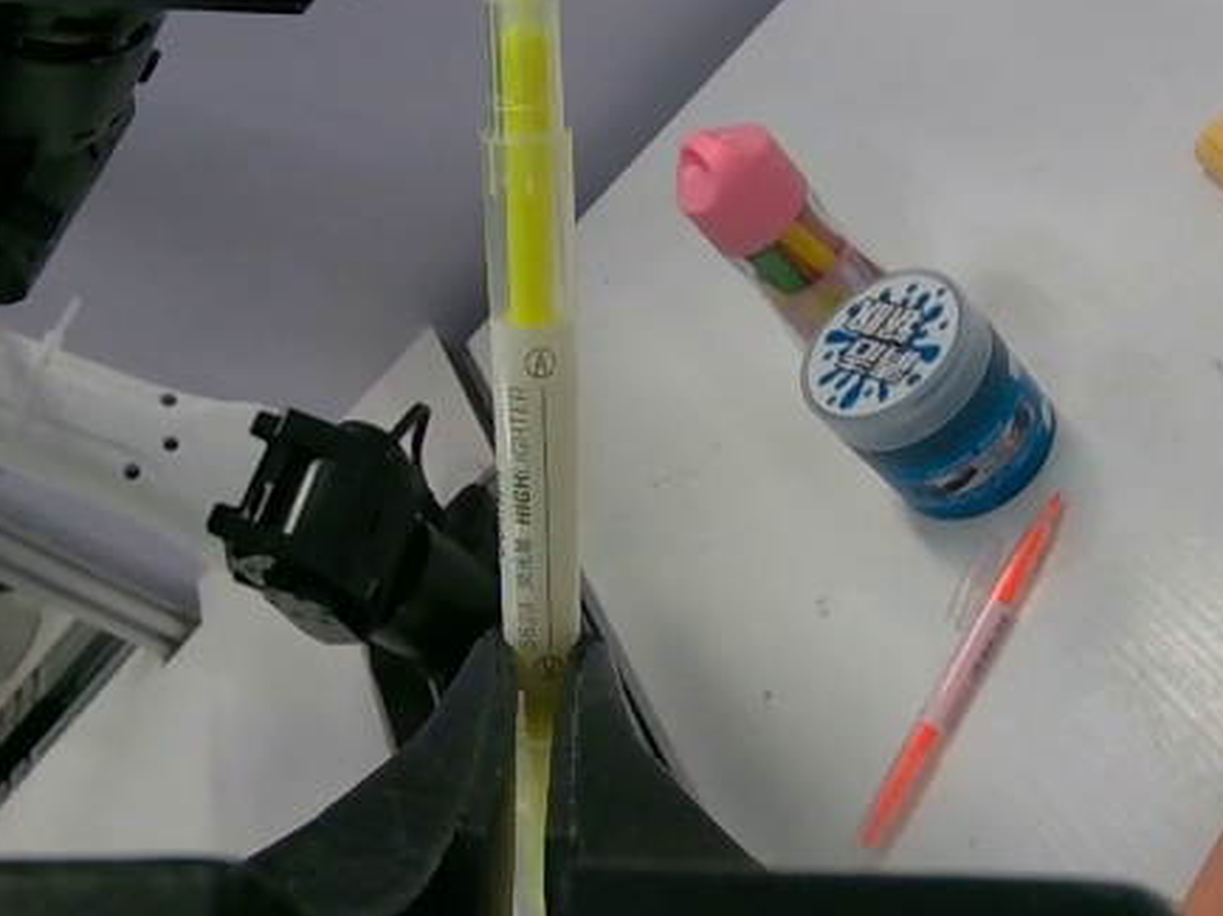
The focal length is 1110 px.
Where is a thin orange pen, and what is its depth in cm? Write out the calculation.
Pixel: (973, 658)
Endpoints: (867, 847), (1062, 497)
Apparent size = √((1062 - 867)² + (847 - 497)²) = 401 px
Actual size ≈ 13.6 cm
Depth = focal length × actual size / apparent size = 1110 × 13.6 / 401 = 37.6 cm
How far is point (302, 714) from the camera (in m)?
0.66
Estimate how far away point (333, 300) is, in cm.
75.1
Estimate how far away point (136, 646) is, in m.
0.89
